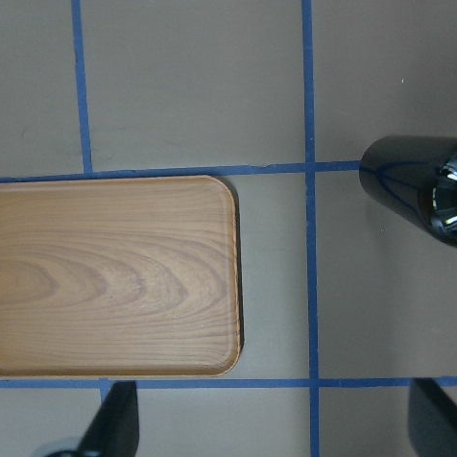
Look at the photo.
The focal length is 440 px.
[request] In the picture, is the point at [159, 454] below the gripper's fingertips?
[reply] Yes.
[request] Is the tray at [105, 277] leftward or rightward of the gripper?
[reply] Left.
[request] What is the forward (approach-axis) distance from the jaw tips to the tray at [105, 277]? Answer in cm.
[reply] Approximately 34.2 cm.
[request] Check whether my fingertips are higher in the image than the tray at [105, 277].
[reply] No.
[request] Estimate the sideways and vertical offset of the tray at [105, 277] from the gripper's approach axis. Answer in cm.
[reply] 16.0 cm to the left, then 3.1 cm down.
